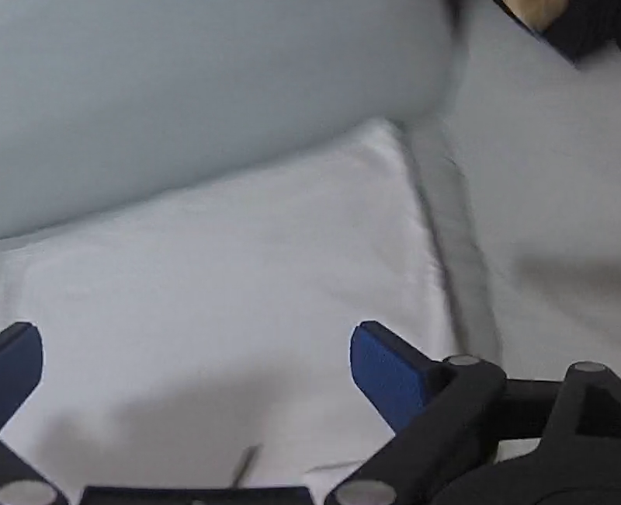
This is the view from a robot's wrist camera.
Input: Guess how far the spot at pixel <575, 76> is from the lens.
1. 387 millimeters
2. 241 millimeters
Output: 1. 387 millimeters
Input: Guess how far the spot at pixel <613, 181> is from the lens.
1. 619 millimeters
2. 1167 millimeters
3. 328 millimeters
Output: 3. 328 millimeters
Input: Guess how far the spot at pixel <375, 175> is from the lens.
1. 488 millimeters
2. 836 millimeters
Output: 1. 488 millimeters
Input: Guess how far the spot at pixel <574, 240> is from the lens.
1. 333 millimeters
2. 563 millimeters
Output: 1. 333 millimeters
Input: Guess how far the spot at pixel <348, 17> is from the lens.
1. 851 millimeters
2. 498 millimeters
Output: 2. 498 millimeters
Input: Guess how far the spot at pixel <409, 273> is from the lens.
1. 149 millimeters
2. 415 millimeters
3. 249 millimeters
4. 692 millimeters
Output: 2. 415 millimeters
